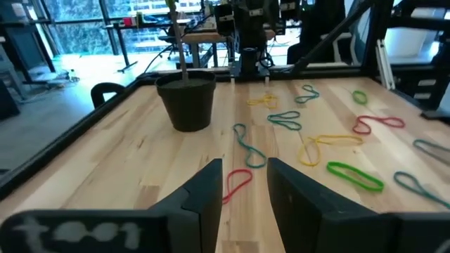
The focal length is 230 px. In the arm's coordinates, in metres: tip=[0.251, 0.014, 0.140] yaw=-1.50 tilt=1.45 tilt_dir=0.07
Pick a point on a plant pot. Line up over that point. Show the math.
Plant pot: at (186, 98)
Going straight down, the gripper lands: below the image
Offset right in the image ≈ -0.088 m
Offset up in the image ≈ 0.307 m
Image right, in the arm's axes = (cos(yaw), sin(yaw)) = (cos(-1.50), sin(-1.50)) = (0.071, -0.997)
Image up, in the arm's axes = (-sin(yaw), cos(yaw)) = (0.997, 0.071)
Move = offset right × image right + offset up × image up = -0.088 × (0.071, -0.997) + 0.307 × (0.997, 0.071) = (0.300, 0.110) m
Goal = tip + move = (0.251, 0.014) + (0.300, 0.110) = (0.551, 0.124) m
Distance to move = √(0.300² + 0.110²) = 0.320 m
Lined up already (within 0.02 m)? 0.320 ≥ 0.02, so no
